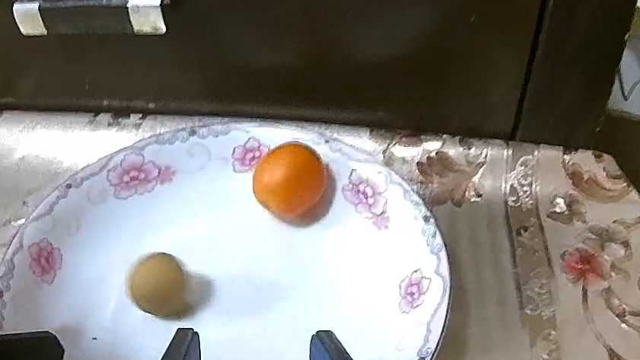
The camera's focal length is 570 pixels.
Operator: To centre the round tan fruit at (158, 285) in the shot, which way should the camera pan, right or left?
Robot: left
Operator: If this photo were mirrored top-to-bottom, would the small orange fruit at (291, 177) appear on the right or left of the round tan fruit at (158, 285)?
Robot: right
Operator: If the photo is rotated 90 degrees clockwise, which ends up farther right: the small orange fruit at (291, 177) or the round tan fruit at (158, 285)?
Robot: the small orange fruit
